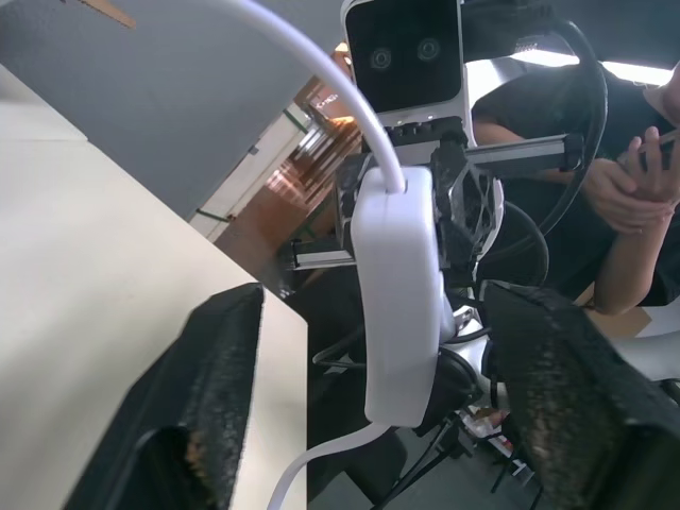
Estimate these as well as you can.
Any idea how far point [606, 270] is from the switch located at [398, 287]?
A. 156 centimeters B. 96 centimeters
B
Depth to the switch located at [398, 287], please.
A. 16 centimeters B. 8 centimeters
B
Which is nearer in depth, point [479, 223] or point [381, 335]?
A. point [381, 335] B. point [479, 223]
A
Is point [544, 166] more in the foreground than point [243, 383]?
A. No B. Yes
A
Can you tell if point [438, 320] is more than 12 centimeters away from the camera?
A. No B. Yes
A
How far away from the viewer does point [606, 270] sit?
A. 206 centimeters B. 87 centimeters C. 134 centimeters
B
